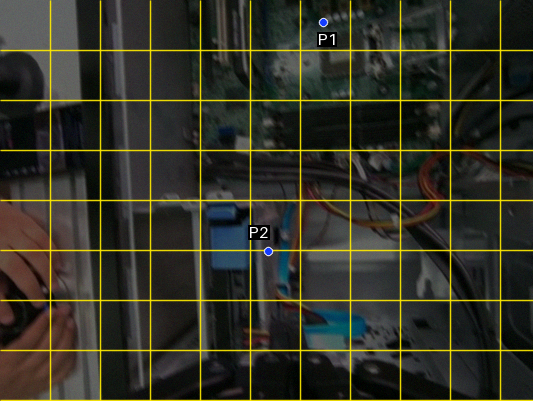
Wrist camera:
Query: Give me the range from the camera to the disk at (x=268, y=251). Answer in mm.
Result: about 233 millimetres
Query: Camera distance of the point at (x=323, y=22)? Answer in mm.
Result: about 324 millimetres
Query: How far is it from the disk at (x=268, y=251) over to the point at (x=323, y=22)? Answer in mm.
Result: about 238 millimetres
